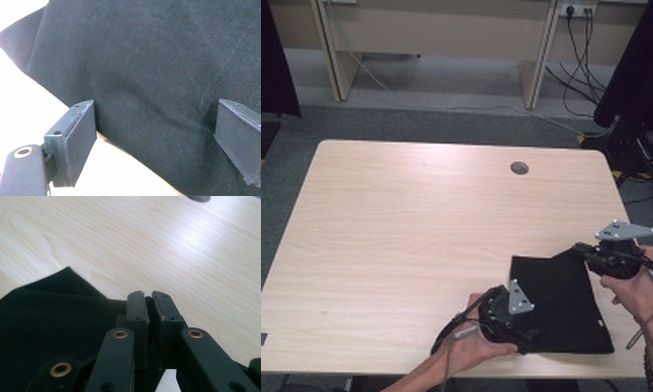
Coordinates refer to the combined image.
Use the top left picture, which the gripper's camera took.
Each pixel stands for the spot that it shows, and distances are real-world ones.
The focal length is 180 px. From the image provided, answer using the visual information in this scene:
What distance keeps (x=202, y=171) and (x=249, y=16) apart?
0.334ft

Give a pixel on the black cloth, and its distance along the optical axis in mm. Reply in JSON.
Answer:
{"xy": [172, 73], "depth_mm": 112}

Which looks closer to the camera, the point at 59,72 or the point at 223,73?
the point at 223,73

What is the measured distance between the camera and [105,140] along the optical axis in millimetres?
126

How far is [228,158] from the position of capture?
9.3 cm

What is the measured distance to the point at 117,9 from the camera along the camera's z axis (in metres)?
0.134

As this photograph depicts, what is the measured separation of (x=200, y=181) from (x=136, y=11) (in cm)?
12.1

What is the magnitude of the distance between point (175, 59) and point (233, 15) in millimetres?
49

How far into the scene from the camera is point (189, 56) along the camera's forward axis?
11.1cm

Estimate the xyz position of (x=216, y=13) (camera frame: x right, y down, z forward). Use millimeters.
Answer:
(58, -57, 114)

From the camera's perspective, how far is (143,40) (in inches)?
4.79

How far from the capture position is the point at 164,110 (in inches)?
4.32

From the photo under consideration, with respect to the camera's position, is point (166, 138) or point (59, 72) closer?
point (166, 138)

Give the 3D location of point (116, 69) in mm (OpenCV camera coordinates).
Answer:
(-10, -19, 122)

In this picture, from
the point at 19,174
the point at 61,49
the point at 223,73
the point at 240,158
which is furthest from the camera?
the point at 61,49

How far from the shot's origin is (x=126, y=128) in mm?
120

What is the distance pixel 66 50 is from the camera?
14.4 centimetres

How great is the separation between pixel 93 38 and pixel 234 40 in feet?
0.316
